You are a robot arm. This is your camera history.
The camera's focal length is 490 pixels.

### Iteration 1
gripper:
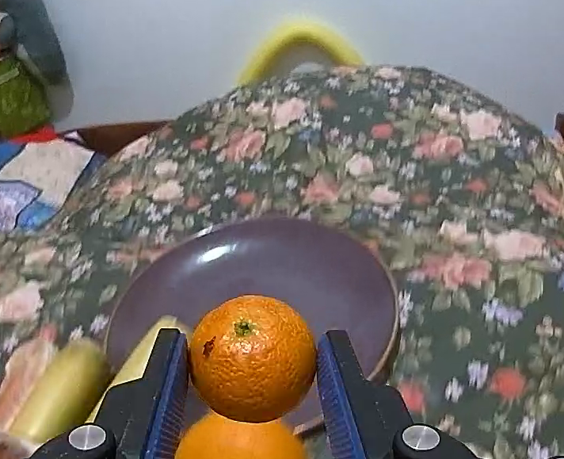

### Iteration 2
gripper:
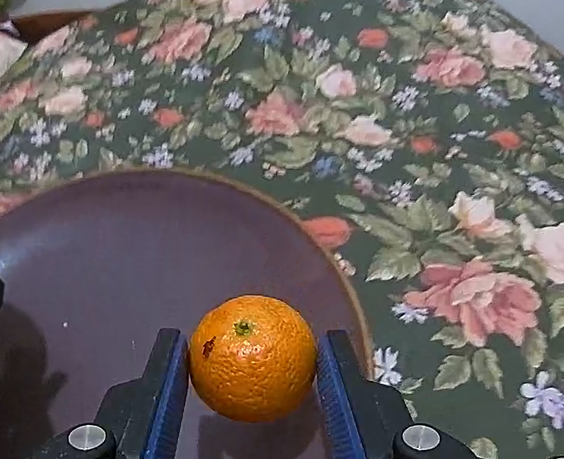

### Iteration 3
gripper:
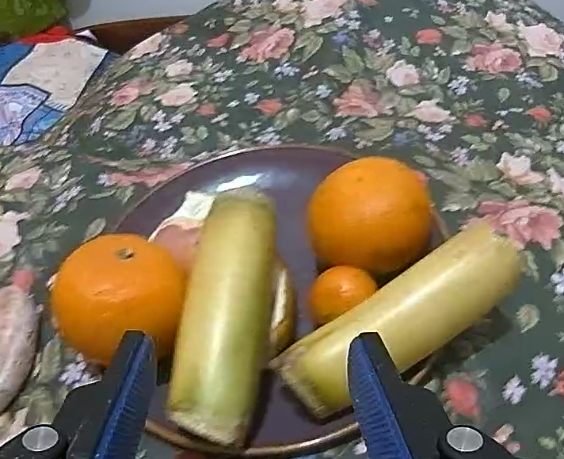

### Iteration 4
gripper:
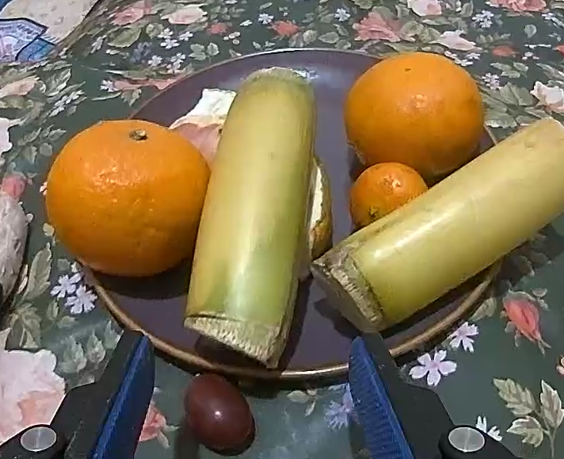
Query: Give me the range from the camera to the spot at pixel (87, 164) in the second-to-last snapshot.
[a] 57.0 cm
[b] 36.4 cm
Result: [b]
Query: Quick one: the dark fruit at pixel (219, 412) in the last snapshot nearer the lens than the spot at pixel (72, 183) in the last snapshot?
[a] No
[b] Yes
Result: [b]
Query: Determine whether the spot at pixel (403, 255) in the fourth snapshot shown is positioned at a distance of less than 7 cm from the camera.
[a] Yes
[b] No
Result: [b]
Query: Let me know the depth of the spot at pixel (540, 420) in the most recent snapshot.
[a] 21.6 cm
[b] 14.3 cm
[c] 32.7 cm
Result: [b]
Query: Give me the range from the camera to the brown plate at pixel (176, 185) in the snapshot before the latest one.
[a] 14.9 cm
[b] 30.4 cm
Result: [b]
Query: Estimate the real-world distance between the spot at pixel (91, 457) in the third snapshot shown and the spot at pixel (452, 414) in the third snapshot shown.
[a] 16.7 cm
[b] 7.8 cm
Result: [a]
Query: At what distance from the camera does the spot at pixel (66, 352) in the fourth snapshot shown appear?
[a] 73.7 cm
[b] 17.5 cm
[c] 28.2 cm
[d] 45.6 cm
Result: [b]
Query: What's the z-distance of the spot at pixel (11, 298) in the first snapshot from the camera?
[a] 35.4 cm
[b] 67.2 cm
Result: [a]
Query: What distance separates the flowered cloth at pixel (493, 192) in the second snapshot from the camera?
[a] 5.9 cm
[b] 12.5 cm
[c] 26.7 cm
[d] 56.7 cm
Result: [c]
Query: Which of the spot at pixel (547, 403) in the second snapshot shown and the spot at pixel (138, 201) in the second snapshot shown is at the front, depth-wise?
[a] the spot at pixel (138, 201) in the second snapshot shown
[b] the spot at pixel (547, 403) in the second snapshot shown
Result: [b]
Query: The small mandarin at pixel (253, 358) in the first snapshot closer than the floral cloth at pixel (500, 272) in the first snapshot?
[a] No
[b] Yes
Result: [b]
